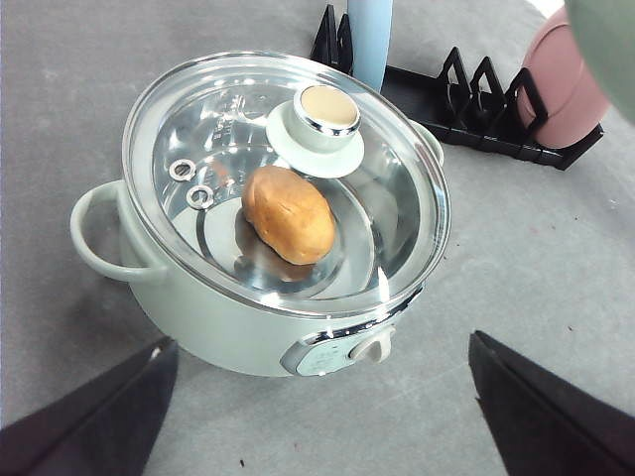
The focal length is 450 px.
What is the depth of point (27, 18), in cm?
51.9
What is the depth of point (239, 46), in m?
0.614
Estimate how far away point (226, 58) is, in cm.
36.4
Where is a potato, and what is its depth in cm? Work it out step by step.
Location: (290, 215)
Endpoints: (251, 176), (327, 252)
Apparent span = sqrt((327 - 251)^2 + (252 - 176)^2) = 107 px
Physical span ≈ 8.8 cm
Distance = focal length * physical span / apparent span = 450 * 8.8 / 107 = 37.0 cm
